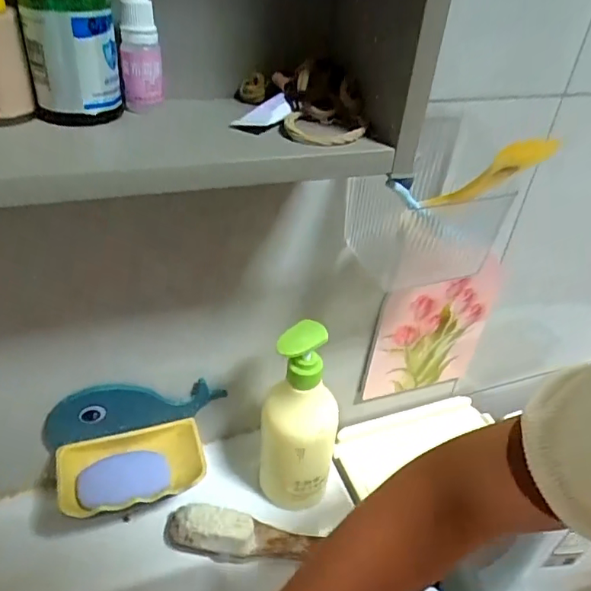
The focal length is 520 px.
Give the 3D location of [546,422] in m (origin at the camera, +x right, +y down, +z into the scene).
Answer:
(0.135, 0.068, 0.280)

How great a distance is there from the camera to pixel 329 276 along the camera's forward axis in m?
0.493

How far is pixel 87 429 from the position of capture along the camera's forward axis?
0.480 meters

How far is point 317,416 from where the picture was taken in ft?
1.503

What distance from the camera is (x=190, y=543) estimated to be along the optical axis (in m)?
0.478

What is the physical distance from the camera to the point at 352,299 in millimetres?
518

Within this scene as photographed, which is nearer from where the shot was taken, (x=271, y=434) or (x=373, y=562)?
(x=373, y=562)

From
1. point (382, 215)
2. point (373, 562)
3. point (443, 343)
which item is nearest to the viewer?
point (373, 562)

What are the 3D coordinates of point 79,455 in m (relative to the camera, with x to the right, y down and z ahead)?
(-0.201, 0.149, 0.485)

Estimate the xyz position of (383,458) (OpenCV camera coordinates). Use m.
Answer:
(0.110, 0.205, 0.653)

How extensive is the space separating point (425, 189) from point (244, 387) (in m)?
0.268

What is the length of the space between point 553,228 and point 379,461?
13.49 inches

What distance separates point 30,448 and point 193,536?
0.172 m

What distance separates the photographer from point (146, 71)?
11.53 inches

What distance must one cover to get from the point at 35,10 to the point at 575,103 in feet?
1.454

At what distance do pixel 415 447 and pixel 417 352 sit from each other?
0.145 meters

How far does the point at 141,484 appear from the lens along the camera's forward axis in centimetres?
48.3

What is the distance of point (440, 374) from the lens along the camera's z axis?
0.647 m

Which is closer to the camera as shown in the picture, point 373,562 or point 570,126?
point 373,562

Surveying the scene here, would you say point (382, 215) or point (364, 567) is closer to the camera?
point (364, 567)

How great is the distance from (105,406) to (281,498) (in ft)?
0.625

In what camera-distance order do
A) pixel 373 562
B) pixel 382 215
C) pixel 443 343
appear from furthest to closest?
pixel 443 343
pixel 382 215
pixel 373 562

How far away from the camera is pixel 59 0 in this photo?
0.253 meters
